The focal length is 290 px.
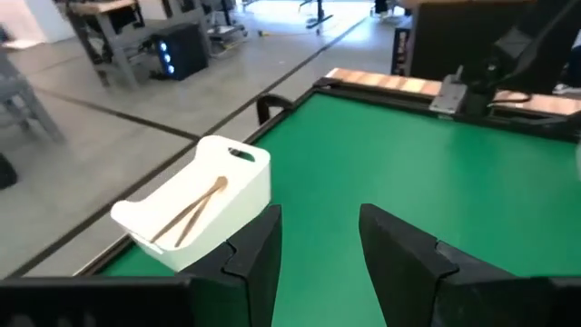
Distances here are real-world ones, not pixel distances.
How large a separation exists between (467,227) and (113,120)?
3.075 meters

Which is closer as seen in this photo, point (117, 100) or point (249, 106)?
point (249, 106)

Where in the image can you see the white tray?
(201,211)

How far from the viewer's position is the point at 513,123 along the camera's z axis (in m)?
0.560

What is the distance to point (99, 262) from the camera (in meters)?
0.404

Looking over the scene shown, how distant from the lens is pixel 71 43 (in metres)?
4.942

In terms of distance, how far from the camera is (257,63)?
3518mm

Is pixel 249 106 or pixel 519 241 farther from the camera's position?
pixel 249 106

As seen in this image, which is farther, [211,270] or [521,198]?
[521,198]

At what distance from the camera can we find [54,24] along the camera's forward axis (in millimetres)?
4338

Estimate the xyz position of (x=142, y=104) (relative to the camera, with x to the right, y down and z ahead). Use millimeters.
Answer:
(-1523, -620, 2945)

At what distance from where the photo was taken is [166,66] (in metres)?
3.285

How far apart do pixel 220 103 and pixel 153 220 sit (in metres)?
2.516

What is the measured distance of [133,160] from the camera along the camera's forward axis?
216.6cm

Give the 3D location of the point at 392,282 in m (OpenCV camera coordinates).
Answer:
(0.027, 0.031, 0.079)

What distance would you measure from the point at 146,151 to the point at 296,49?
7.670ft

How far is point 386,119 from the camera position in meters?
0.644

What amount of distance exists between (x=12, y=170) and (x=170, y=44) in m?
1.822
